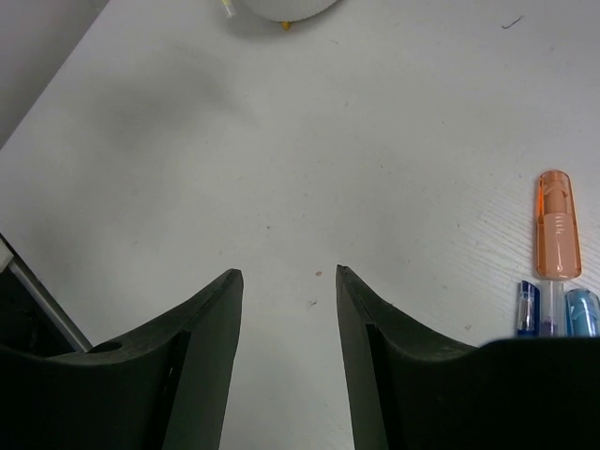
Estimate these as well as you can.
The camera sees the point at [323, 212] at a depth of 0.35 m.
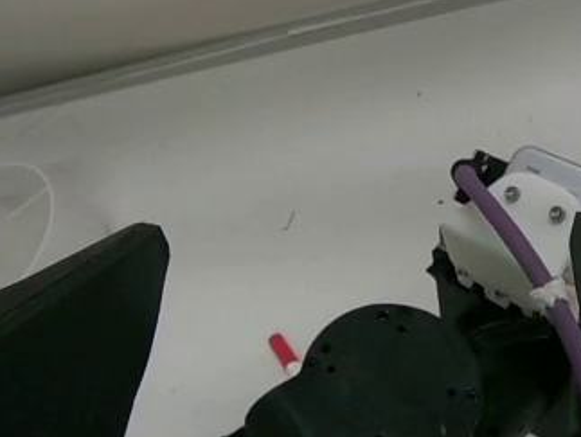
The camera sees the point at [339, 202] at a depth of 0.62 m.
